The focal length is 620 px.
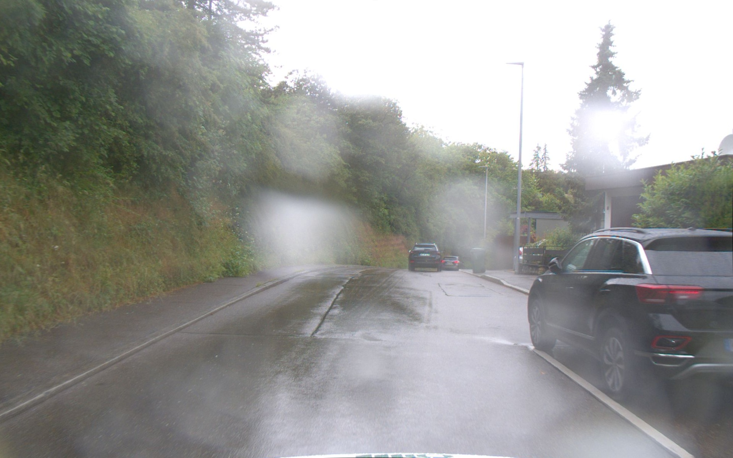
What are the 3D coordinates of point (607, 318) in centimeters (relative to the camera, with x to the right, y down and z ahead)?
(227, 86, 594)

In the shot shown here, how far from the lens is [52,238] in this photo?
9539mm

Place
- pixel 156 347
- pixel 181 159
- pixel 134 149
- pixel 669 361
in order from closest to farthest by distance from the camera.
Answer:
pixel 669 361, pixel 156 347, pixel 134 149, pixel 181 159

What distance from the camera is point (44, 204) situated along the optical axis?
992 cm

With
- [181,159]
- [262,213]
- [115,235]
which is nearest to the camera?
[115,235]

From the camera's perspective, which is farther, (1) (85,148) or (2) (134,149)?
(2) (134,149)

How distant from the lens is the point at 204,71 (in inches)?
514

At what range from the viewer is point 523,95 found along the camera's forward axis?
80.4ft

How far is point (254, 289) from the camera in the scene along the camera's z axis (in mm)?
15256

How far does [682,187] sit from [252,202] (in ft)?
55.2

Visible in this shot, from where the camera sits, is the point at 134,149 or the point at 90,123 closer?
the point at 90,123

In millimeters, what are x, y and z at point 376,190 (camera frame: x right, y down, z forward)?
(385, -3461, 63620)

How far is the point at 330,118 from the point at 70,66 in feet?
137

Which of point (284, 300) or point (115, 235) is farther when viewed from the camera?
point (284, 300)

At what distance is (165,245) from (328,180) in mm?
33134

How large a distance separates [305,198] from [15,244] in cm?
2948

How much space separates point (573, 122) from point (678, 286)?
58.6 feet

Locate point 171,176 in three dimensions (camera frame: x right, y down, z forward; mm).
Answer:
(-4462, -1028, 13727)

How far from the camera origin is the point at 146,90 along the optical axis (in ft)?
43.3

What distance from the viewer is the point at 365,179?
184 ft

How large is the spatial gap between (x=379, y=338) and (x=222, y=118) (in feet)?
45.3

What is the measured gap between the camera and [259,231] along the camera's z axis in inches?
980

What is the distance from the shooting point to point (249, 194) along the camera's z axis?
25960 millimetres
